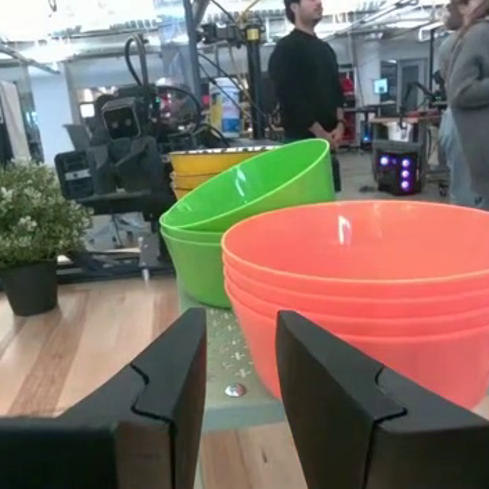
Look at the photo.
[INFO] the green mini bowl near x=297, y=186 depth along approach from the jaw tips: 15.2 cm
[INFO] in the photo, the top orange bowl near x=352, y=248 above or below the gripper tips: Above
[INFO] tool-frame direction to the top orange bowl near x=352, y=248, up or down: Down
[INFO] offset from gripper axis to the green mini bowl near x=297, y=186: Right by 4.4 cm and up by 0.2 cm
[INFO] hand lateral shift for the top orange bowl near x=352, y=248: Right by 7.1 cm
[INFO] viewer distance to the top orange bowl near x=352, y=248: 23.8 cm
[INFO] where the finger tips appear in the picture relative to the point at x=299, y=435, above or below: Above
